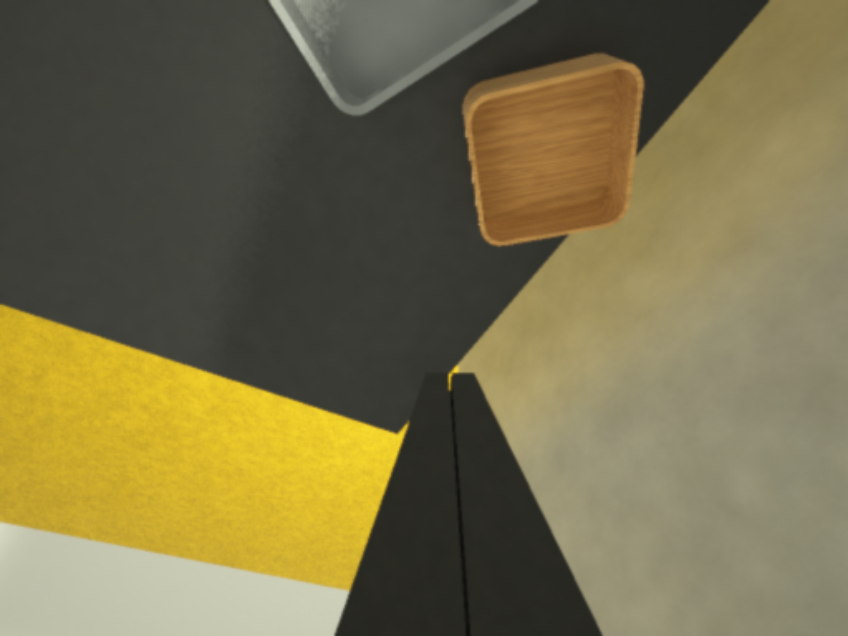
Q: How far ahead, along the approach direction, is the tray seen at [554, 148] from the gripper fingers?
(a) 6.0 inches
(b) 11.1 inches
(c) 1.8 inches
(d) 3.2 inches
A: (b)
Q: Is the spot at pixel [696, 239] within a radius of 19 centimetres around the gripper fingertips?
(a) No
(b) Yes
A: (a)
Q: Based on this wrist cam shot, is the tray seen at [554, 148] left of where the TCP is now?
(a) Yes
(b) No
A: (b)
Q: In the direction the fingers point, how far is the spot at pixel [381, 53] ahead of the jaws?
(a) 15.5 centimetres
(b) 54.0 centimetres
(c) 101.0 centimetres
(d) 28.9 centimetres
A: (d)
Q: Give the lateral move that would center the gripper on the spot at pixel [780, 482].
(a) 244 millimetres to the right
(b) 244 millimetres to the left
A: (a)
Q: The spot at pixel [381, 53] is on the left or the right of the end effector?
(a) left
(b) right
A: (a)
